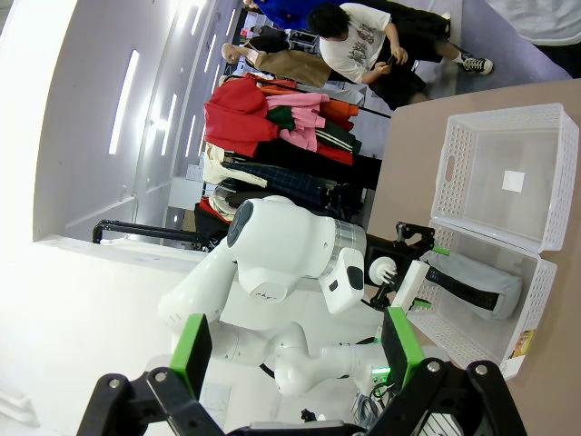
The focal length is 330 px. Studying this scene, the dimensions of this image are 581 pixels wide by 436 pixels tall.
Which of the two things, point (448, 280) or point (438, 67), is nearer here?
point (448, 280)

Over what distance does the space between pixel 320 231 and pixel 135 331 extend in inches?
74.82

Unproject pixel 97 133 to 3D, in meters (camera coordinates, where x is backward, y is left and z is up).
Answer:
(-2.390, 1.676, 0.779)

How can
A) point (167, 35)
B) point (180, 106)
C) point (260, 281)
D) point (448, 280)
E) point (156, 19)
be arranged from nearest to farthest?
1. point (260, 281)
2. point (448, 280)
3. point (156, 19)
4. point (167, 35)
5. point (180, 106)

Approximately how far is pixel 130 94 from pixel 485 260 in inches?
134.23

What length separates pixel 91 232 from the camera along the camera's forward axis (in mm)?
2641

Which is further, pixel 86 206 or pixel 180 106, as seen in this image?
pixel 180 106

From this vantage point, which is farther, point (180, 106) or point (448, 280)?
point (180, 106)

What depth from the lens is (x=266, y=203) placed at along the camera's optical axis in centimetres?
42.0

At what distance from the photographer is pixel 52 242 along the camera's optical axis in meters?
1.74

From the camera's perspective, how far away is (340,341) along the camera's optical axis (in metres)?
2.14

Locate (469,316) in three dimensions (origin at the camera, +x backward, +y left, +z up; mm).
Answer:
(-548, -332, -174)

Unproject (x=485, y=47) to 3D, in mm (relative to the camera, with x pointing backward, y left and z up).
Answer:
(-1584, -1175, 1089)

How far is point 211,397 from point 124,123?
269.5cm

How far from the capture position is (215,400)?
2004 millimetres

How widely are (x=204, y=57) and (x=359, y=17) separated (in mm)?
4858

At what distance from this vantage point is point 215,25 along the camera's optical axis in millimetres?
5513

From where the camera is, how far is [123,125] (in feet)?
9.61

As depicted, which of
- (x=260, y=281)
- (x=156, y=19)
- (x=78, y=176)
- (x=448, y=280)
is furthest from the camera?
(x=156, y=19)

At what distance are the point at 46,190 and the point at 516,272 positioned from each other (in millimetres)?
2418

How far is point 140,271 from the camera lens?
5.935ft

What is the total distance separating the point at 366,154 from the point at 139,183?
2.85 metres

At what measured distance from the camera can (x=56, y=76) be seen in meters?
1.52
